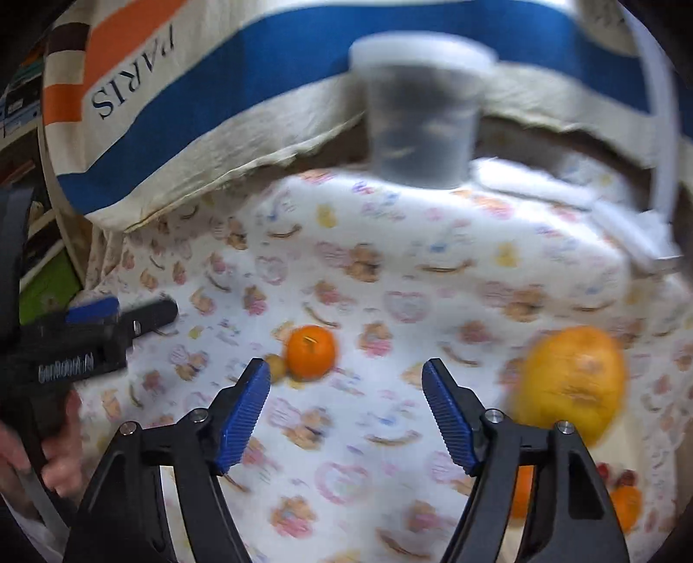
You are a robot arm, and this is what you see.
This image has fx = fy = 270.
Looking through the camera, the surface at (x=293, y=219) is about 8.0 inches away.
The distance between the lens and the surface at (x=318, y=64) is 5.2 inches.
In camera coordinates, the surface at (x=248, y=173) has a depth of 6.9 inches.
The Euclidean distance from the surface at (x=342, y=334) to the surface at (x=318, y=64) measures 8.9 inches.
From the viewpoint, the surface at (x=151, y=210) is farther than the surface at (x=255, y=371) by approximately 3.7 inches.
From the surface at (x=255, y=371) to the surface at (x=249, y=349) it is 6.2 inches.
